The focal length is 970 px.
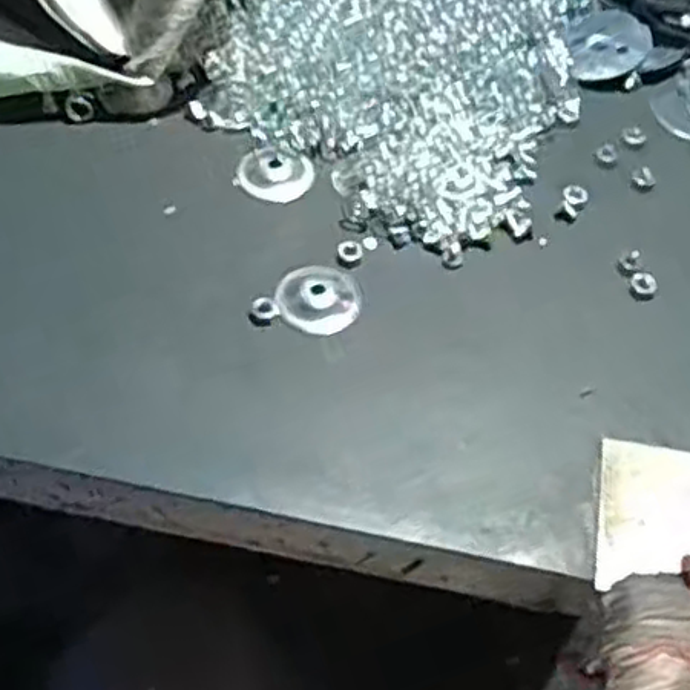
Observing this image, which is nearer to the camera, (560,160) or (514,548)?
(514,548)

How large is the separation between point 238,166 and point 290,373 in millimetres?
113

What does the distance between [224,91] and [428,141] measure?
0.098 meters

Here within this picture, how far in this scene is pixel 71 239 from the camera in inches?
16.00

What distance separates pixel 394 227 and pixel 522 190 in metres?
0.060

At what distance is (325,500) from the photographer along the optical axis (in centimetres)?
33.7

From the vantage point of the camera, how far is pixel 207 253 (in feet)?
1.332

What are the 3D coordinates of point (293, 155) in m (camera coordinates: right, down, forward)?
(-0.023, -0.084, 0.436)

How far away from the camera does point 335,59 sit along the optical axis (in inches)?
17.92

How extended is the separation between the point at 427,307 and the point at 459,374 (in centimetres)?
3.4

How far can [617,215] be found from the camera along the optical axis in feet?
1.394

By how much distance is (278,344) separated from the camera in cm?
37.7

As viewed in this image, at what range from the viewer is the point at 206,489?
337 millimetres

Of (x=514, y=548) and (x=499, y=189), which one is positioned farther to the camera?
(x=499, y=189)

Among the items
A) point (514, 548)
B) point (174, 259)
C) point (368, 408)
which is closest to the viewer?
point (514, 548)

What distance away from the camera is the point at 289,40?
1.508 feet

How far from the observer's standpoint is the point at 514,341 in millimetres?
378

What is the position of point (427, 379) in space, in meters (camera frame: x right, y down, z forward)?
(0.031, 0.013, 0.366)

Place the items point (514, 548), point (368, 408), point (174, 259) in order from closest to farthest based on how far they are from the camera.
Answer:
point (514, 548) < point (368, 408) < point (174, 259)

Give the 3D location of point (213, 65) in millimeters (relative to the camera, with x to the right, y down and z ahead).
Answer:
(-62, -131, 462)

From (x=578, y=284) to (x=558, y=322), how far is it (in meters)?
0.024

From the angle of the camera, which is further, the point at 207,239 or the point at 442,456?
the point at 207,239
